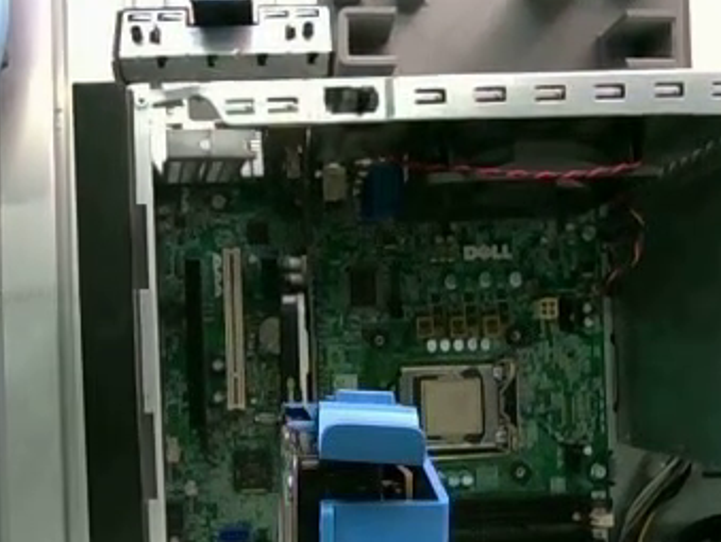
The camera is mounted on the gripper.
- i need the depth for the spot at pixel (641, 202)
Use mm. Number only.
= 444
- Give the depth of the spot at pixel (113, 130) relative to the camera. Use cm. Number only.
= 30.2
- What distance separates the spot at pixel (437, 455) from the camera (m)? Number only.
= 0.449
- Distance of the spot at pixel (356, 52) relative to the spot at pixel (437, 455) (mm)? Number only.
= 221
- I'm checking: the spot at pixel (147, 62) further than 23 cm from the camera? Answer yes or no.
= Yes.
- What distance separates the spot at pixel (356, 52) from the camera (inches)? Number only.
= 18.4
